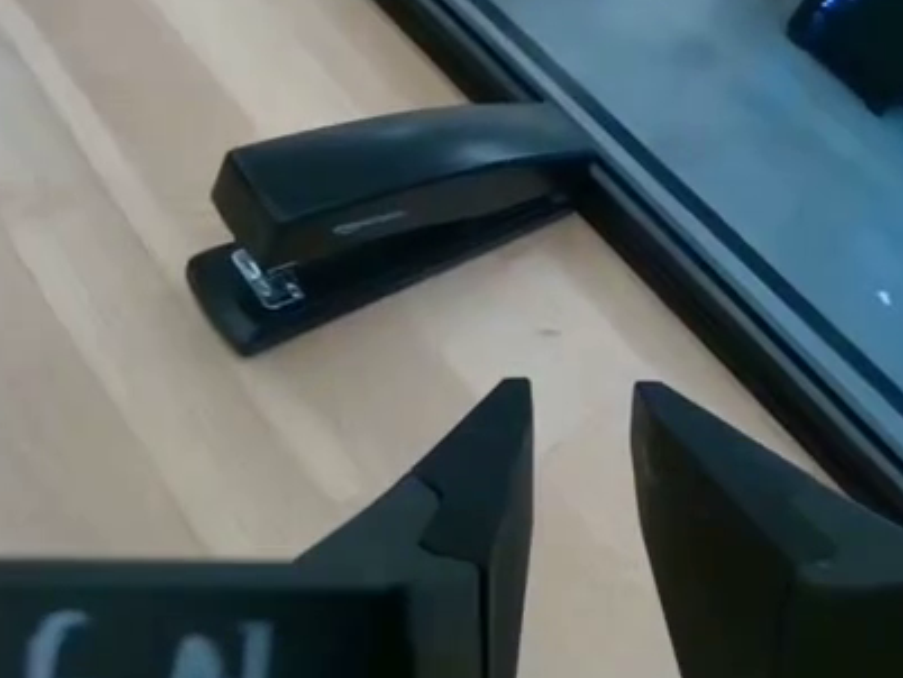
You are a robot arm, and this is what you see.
Question: I want to know how far the black stapler located at x=387, y=214 is from the camera.
[A] 0.049 metres [B] 0.133 metres [C] 0.219 metres [D] 0.081 metres
Answer: [C]

Question: Estimate the left/right move needed to align the gripper with the black stapler located at x=387, y=214.
[A] 0.046 metres to the right [B] 0.046 metres to the left
Answer: [B]

Question: Along the gripper frame's vertical axis, how far is the black stapler located at x=387, y=214 from where the gripper points? (Unit: meters)
Answer: 0.003 metres up.

